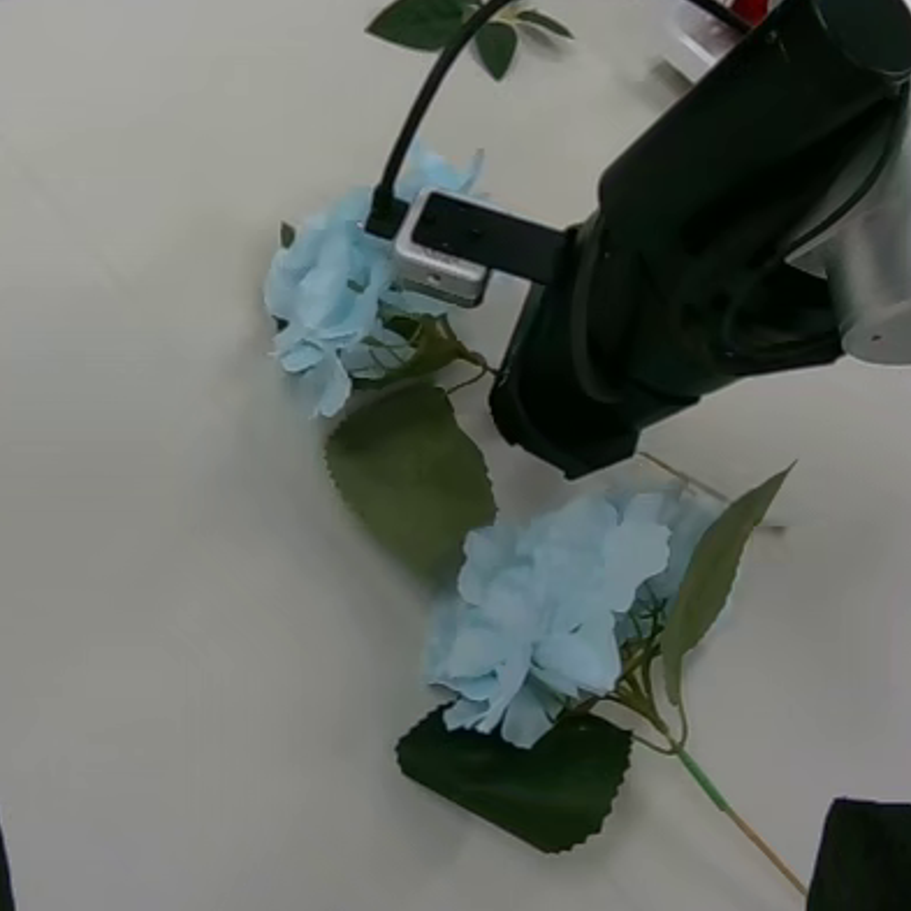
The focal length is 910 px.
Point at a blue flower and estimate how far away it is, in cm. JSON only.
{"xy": [534, 622], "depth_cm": 35.0}
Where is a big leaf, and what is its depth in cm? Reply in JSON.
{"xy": [710, 576], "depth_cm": 38.7}
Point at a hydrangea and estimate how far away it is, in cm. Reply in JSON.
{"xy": [328, 297], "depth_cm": 39.9}
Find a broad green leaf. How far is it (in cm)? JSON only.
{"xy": [409, 474], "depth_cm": 43.7}
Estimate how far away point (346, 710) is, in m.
0.377
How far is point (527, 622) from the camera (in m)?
0.351
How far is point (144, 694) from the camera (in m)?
0.354
